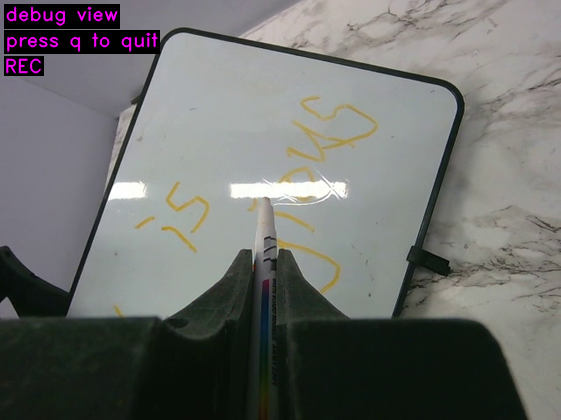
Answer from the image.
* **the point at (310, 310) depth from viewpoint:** 8.6 centimetres
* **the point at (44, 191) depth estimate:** 75.9 centimetres
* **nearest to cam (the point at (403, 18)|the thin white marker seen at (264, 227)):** the thin white marker seen at (264, 227)
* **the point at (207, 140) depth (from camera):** 32.8 centimetres
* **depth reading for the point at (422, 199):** 28.1 centimetres
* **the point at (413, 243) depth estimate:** 27.9 centimetres
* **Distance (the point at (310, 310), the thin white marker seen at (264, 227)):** 8.1 centimetres
